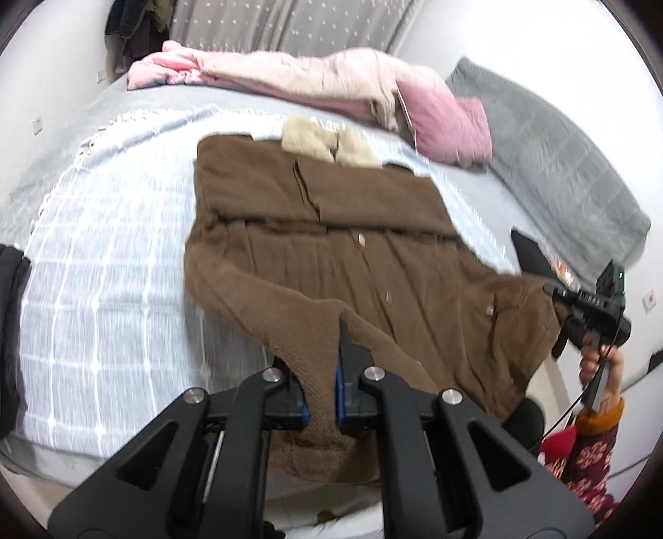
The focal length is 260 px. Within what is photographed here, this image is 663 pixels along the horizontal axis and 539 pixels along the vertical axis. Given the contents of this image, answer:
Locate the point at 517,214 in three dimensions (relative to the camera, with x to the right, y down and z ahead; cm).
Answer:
(103.2, -27.5, 104.2)

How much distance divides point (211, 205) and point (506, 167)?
155.4 centimetres

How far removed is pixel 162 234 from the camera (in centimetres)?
30.3

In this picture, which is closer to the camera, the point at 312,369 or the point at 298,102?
the point at 312,369

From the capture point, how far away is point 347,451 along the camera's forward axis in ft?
0.244

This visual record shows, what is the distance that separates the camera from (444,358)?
1.036 feet

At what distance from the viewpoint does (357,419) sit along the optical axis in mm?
66

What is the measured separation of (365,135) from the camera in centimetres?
78.9

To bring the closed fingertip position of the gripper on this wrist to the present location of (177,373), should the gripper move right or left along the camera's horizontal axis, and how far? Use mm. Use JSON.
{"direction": "left", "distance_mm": 146}

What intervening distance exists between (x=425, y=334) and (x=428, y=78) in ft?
4.189

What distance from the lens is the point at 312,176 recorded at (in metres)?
0.458

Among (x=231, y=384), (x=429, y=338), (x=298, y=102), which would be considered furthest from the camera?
(x=298, y=102)

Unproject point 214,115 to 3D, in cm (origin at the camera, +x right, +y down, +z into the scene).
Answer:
(-29.0, -40.7, 55.6)

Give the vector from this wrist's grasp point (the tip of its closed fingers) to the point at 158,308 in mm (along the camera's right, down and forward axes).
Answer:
(-184, 12, 113)

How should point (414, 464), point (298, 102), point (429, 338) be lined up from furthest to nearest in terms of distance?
point (298, 102), point (429, 338), point (414, 464)

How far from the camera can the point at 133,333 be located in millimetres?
214

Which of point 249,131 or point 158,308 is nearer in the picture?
point 158,308

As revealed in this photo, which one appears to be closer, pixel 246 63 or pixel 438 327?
pixel 438 327

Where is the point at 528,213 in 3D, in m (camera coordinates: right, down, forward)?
(1.141, -0.295, 1.053)

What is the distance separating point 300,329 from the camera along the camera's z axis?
0.323 ft

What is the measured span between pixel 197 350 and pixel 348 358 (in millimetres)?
210

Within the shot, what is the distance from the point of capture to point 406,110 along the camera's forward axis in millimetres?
827

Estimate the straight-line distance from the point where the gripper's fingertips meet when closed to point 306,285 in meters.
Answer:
0.192

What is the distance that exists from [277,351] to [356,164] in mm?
519

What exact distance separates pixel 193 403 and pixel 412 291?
0.362 m

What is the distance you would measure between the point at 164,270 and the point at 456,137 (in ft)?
3.661

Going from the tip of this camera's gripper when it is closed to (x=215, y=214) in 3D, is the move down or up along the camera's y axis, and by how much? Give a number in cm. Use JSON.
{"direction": "up", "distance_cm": 10.8}
